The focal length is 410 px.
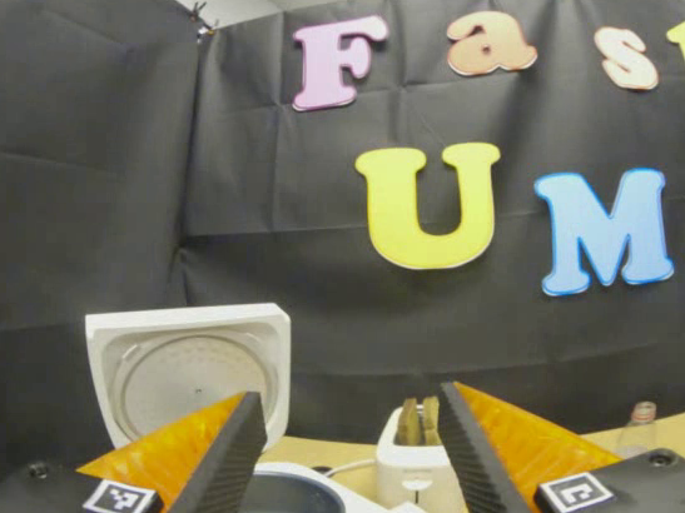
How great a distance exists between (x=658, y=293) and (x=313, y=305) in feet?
2.837

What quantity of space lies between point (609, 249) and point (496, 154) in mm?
387

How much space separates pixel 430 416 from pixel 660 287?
2.153 feet

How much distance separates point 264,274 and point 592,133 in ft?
3.120

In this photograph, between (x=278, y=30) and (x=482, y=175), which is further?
(x=278, y=30)

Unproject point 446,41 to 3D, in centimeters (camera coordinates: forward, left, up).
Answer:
(97.9, -30.4, 70.3)

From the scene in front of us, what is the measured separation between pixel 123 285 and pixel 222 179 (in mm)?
453

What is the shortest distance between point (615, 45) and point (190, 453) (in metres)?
1.283

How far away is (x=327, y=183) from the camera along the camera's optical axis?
3.365 ft

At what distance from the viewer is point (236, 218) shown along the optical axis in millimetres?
1085

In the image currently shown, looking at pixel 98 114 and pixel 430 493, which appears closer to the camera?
pixel 430 493

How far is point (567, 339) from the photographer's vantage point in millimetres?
817

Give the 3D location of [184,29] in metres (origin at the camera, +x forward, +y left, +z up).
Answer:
(1.140, 0.581, 0.911)

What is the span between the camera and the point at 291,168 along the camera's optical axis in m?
1.064

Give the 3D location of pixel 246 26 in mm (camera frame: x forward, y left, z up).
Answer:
(1207, 363, 943)

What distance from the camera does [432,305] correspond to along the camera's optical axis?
92.2 centimetres

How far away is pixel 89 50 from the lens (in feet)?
2.549

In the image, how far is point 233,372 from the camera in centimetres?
48.5

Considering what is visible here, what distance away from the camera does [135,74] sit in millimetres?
950

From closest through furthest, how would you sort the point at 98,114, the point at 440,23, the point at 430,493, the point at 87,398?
the point at 430,493 < the point at 87,398 < the point at 98,114 < the point at 440,23

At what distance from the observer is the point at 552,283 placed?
84.6 cm

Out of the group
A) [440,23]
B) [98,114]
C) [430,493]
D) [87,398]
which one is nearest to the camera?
[430,493]
